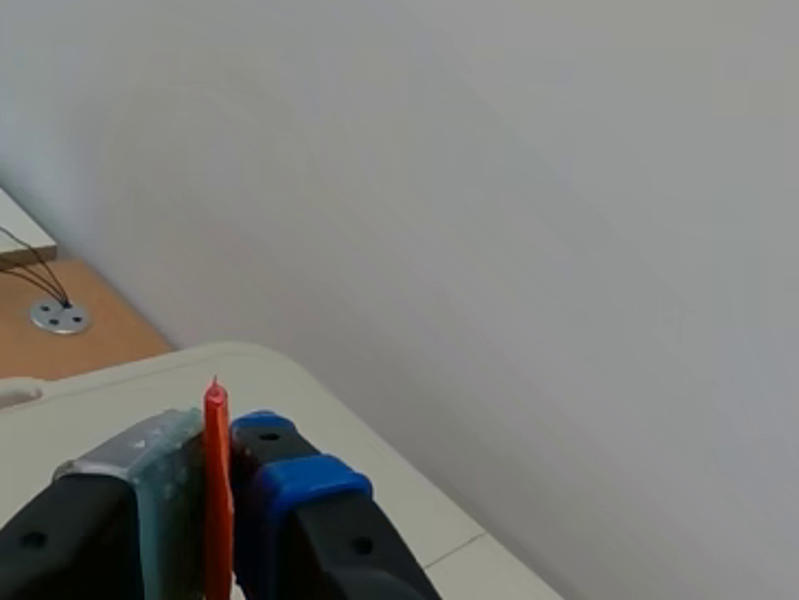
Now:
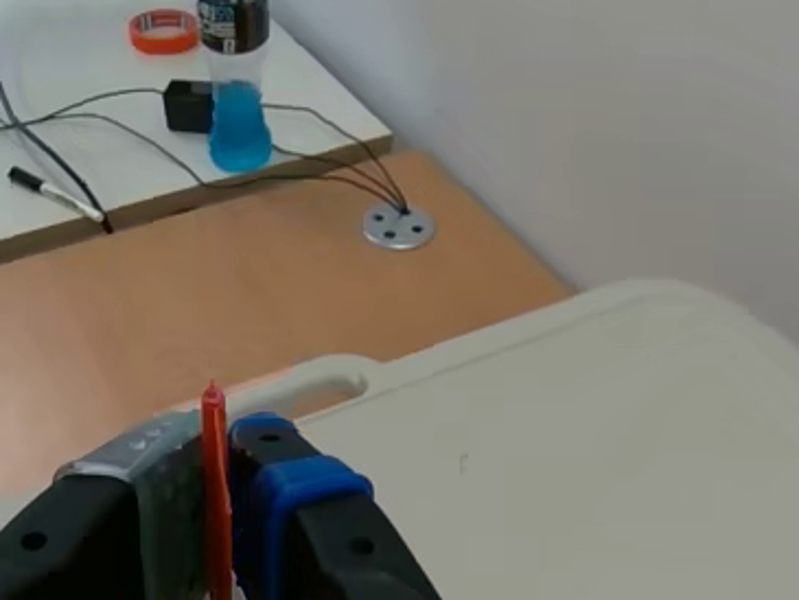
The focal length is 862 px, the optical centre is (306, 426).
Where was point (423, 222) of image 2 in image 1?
[82, 314]
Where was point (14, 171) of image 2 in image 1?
out of view
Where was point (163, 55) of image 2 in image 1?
out of view
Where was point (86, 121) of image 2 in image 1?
out of view
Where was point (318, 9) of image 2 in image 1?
out of view
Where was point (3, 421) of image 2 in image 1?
out of view
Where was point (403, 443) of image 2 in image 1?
[67, 430]
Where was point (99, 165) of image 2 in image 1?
out of view
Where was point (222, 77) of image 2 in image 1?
out of view
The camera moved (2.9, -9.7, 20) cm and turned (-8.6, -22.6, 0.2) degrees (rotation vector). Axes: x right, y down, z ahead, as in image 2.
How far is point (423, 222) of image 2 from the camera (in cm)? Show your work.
In image 1: (82, 314)
Lens distortion: small
Corrected for the turn = (82, 314) rotated by (8.6, 22.6, -0.2) degrees = (426, 182)
Parallax in y = 182 − 222 = -40 px
Pixels from centre = 182 − 426 = -244 px
Depth = (focal length × move down − pixels from centre × move ahead) / parallax = (862 × (-9.7) − (-244) × 20) / (-40) = (-8361.4 − (-4880)) / (-40) = -3481.4 / (-40) = 87.0 cm
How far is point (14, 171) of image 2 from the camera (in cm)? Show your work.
In image 1: out of view, so can't triangulate
Depth ≈ 90.9 cm
